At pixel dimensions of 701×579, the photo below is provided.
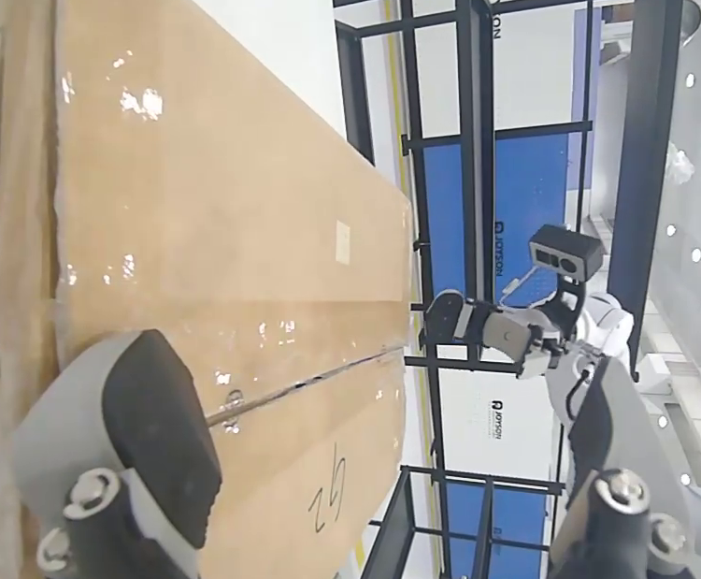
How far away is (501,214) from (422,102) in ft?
2.786

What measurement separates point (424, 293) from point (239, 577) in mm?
3248

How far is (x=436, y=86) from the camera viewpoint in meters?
2.773

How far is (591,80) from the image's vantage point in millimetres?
2520

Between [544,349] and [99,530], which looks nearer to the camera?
[99,530]

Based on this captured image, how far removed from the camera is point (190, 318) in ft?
0.425

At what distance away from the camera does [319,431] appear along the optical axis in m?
0.214

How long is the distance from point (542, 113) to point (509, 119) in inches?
7.34

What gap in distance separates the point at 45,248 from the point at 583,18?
10.072 ft

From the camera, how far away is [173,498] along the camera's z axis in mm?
81

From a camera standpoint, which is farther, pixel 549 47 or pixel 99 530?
pixel 549 47

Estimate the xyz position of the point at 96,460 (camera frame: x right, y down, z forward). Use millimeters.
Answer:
(-43, 29, 74)

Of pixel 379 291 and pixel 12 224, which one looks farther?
pixel 379 291

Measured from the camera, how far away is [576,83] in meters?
2.548

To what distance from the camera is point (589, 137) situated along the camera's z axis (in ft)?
8.577

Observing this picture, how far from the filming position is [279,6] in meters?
0.499

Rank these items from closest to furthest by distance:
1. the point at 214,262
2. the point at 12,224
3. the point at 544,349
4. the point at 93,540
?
the point at 93,540, the point at 12,224, the point at 214,262, the point at 544,349

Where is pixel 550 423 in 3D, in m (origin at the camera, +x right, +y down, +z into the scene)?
(1.525, 1.013, 3.230)

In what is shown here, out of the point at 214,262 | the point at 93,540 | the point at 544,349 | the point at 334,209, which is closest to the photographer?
the point at 93,540

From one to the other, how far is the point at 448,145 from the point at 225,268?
2.899 meters

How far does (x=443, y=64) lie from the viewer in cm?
272.0

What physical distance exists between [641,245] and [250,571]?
94.5 centimetres

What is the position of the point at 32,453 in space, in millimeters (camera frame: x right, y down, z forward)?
(-54, 27, 74)
